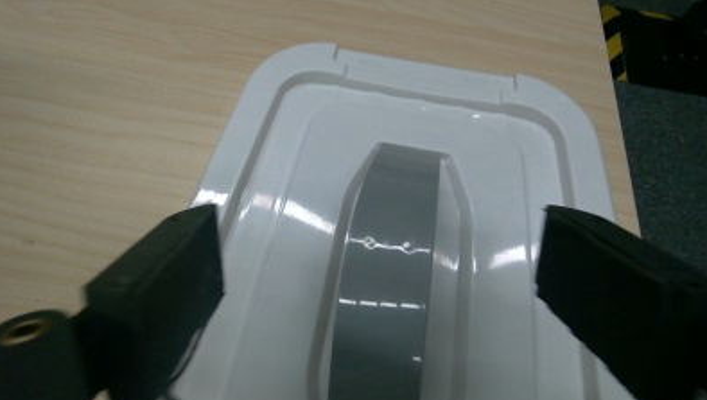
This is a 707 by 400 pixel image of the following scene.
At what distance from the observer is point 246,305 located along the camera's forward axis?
0.464 feet

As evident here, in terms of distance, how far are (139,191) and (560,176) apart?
18.9 centimetres

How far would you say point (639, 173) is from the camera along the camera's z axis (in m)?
0.962

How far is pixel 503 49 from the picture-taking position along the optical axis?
225mm

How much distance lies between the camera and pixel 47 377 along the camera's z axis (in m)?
0.050

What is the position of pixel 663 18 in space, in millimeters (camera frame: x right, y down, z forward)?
(960, -564, 1219)

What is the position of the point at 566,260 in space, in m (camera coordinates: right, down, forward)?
(0.046, 0.013, 0.084)

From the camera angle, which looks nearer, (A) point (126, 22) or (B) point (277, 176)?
(B) point (277, 176)

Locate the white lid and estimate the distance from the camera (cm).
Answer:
(307, 162), 17.3 cm

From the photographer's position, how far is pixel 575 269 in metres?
0.082

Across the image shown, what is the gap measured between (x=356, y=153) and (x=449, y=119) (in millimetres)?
52

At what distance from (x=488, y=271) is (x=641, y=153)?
108.2cm

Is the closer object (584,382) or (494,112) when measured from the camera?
(584,382)

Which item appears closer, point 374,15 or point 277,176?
point 277,176

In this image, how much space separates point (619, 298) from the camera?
7.2 centimetres

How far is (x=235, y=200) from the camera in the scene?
16.1 cm

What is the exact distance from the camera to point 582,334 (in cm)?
8.2

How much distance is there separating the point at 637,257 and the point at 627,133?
1.169m
